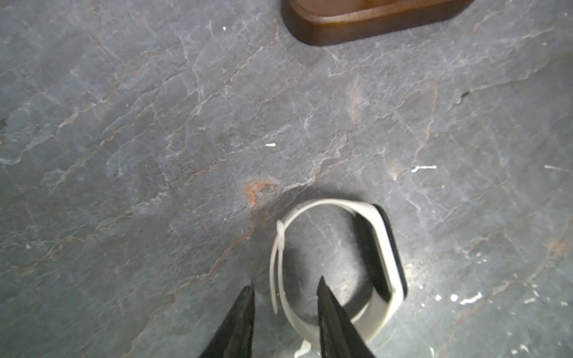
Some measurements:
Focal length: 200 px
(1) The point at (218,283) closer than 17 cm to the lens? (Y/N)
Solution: Y
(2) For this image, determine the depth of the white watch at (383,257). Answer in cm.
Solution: 9 cm
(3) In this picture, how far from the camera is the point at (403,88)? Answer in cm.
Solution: 12 cm
